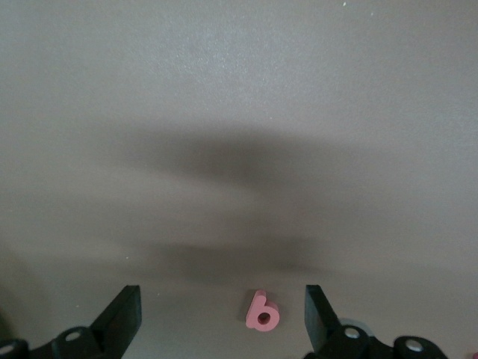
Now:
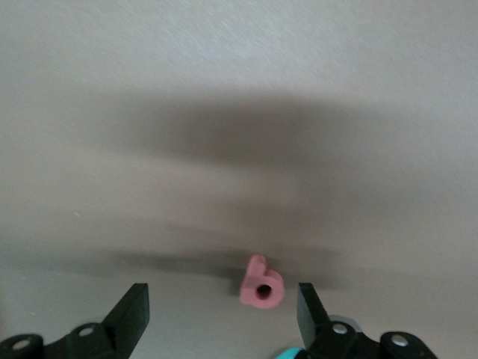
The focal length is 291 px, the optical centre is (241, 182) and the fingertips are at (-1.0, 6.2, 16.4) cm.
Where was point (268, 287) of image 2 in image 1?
[267, 314]
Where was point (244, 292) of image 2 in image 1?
[248, 319]
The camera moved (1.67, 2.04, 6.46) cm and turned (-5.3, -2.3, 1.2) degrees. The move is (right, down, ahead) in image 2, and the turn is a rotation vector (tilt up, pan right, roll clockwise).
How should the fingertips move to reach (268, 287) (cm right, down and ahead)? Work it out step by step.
In image 1: (267, 314)
Lens distortion: small
Without the rotation = (267, 314) rotated by (5.3, 2.3, -1.2) degrees = (280, 283)
Parallax in x = 280 − 268 = 12 px
Pixels from centre = 280 − 241 = 39 px
Depth = (focal length × move right − pixels from centre × move ahead) ÷ parallax = (291 × 1.67 − 39 × 6.46) ÷ 12 = (485.97 − 251.94) ÷ 12 = 234.03 ÷ 12 = 19.5 cm
Right of the camera = (x − centre x) × depth ÷ focal length = (268 − 241) × 19.5 ÷ 291 = 1.8 cm
Down from the camera = (y − centre y) × depth ÷ focal length = (287 − 182) × 19.5 ÷ 291 = 7.0 cm
From the fingertips = (right, down, depth) − fingertips = (1.8, 7.0, 19.5) − (-1.0, 6.2, 16.4) = (2.8, 0.8, 3.1) cm
Between the fingers? no
